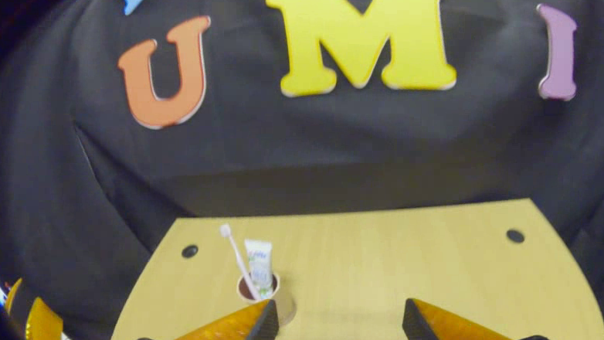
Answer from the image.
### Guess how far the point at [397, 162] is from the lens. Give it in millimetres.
Somewhere near 477 mm.

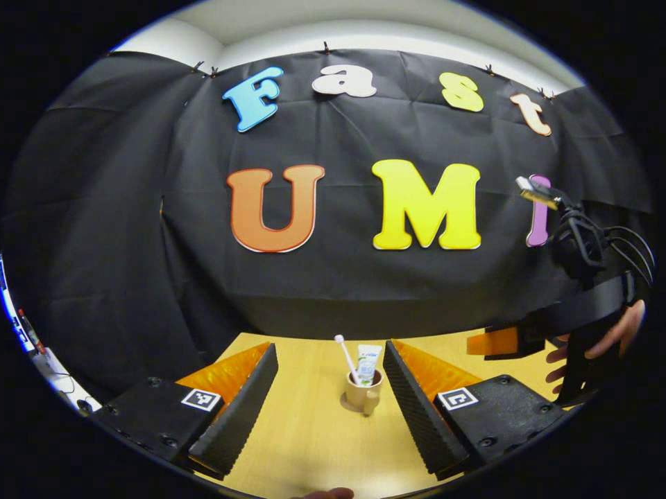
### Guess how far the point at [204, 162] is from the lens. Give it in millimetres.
Somewhere near 615 mm.

